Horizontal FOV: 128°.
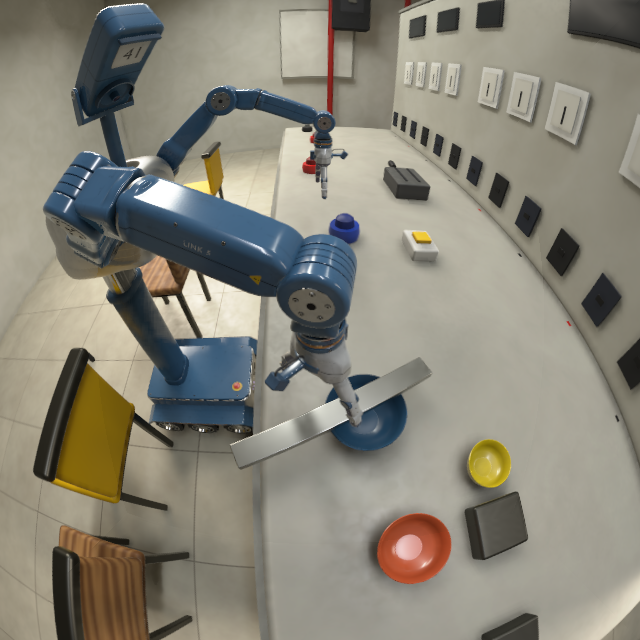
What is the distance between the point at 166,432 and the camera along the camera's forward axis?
4.482ft

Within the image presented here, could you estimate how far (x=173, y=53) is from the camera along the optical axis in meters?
2.912

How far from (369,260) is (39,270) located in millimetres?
4029

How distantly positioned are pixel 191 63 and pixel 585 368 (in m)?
6.083

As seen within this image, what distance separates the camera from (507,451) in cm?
48.2

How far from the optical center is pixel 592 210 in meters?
0.607

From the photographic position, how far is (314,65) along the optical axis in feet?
11.306

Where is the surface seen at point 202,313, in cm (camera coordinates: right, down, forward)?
(-85.2, -4.7, 195.1)

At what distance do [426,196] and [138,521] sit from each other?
2251mm

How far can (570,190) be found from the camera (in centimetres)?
68.7

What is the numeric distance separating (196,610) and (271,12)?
6.655m

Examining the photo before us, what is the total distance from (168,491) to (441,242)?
175.5 cm

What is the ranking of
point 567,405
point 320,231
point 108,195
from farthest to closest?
point 320,231 → point 567,405 → point 108,195

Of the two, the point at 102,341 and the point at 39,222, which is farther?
the point at 39,222

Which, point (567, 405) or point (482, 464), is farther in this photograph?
point (567, 405)

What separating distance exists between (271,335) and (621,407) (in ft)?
3.785

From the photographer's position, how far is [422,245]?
3.098ft

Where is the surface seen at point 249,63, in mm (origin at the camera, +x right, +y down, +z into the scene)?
(-1198, -4358, 3360)

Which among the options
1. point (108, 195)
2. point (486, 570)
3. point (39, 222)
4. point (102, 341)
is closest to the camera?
point (108, 195)

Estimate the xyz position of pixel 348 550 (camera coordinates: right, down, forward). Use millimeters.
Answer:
(53, 432, 412)

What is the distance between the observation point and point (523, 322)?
778mm

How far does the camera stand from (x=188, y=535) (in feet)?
3.314

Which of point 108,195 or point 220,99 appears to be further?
point 220,99
